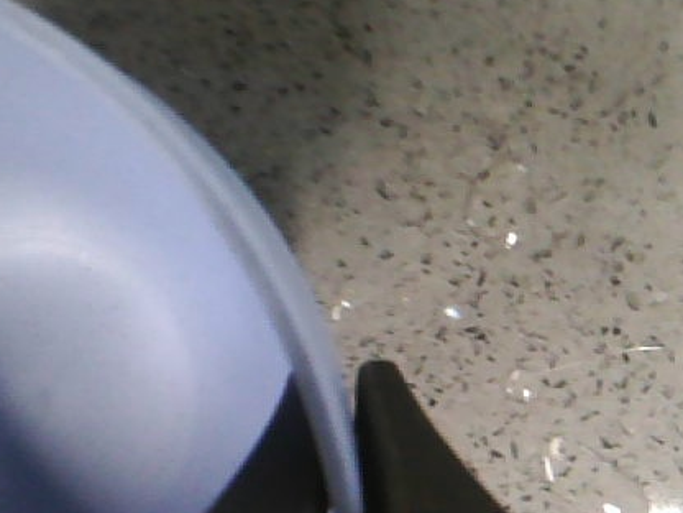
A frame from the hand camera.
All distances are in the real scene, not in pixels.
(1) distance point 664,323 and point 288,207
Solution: 8.4 centimetres
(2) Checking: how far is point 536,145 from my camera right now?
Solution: 17.1 centimetres
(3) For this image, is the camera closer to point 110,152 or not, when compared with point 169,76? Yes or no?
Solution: yes
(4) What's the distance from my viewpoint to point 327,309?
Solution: 18.0 centimetres
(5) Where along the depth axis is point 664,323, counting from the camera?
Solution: 17.2 centimetres
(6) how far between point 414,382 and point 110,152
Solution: 8.6 centimetres
